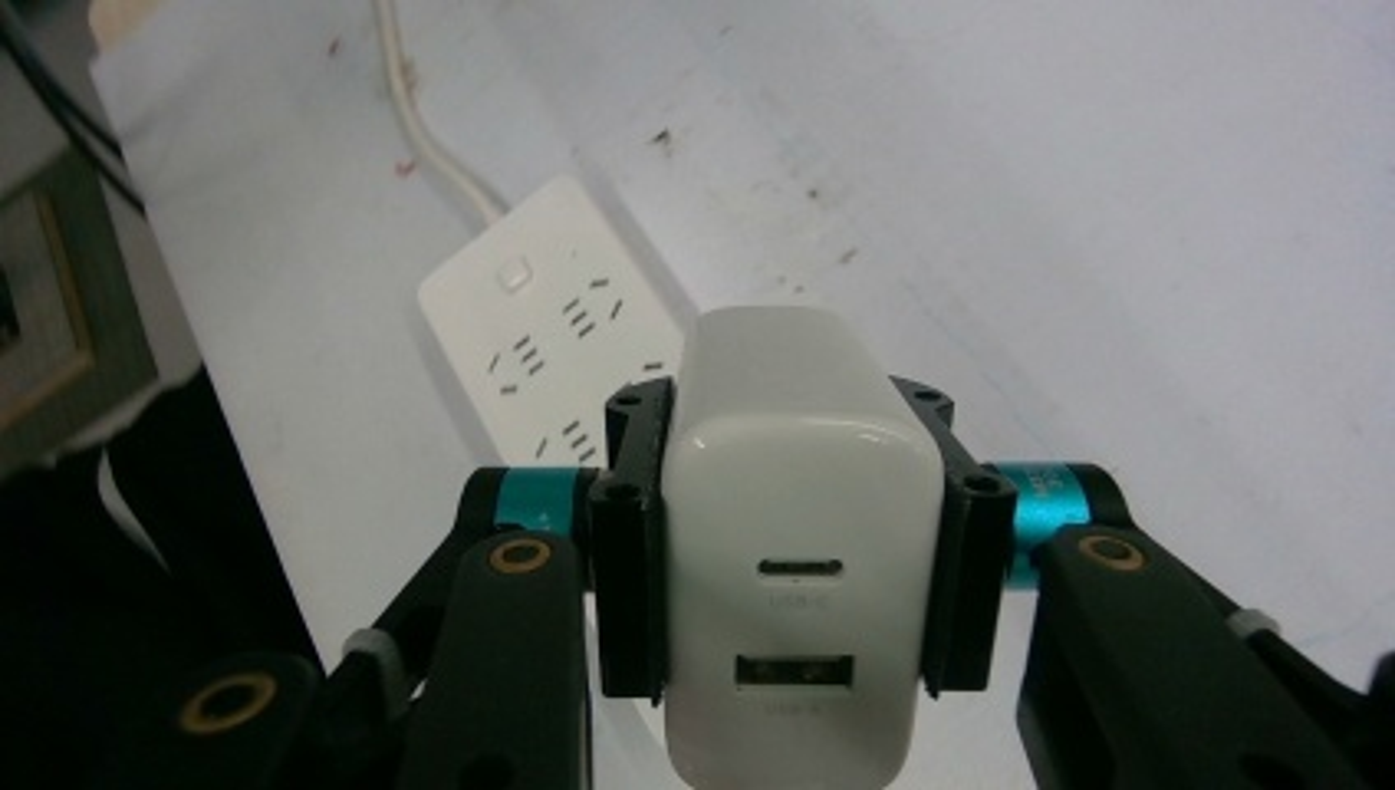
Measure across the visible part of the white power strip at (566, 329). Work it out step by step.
Physical span ≈ 8.6 cm
Endpoints: (467, 395), (642, 279)
Apparent span = √((642 − 467)² + (395 − 279)²) = 210 px
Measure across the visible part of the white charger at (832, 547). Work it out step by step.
Physical span ≈ 2.9 cm
Endpoints: (667, 544), (934, 550)
Apparent span = √((934 − 667)² + (550 − 544)²) = 267 px
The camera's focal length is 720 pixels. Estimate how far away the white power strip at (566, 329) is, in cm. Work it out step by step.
Depth = focal length × physical span ÷ apparent span = 720 × 8.6 ÷ 210 = 29.5 cm
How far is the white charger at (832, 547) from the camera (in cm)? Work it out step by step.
Depth = focal length × physical span ÷ apparent span = 720 × 2.9 ÷ 267 = 7.8 cm
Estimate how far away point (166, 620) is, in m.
0.426
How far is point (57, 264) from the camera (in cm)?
153.2
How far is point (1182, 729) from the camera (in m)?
0.050
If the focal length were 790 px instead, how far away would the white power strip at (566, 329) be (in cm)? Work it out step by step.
Depth = focal length × physical span ÷ apparent span = 790 × 8.6 ÷ 210 = 32.4 cm
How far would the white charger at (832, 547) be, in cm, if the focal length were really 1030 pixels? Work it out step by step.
Depth = focal length × physical span ÷ apparent span = 1030 × 2.9 ÷ 267 = 11.2 cm
